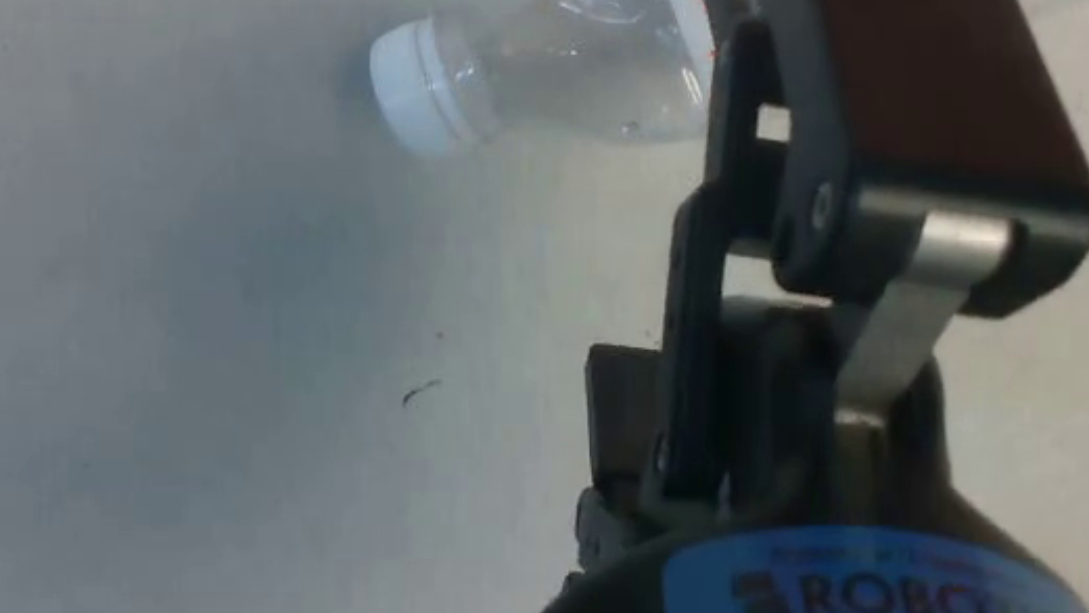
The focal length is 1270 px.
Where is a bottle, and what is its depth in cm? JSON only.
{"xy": [584, 36], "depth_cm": 27.4}
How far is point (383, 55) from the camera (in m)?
0.298
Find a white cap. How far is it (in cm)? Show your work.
Position in the image: (412, 84)
Opposite edges: (393, 29), (444, 155)
Span in pixels = √((444 - 393)² + (155 - 29)²) = 136 px
Actual span ≈ 3.1 cm
Distance from the camera = focal length · actual span / span in pixels = 1270 · 3.1 / 136 = 28.9 cm
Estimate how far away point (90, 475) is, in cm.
43.4
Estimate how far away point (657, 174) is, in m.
0.359
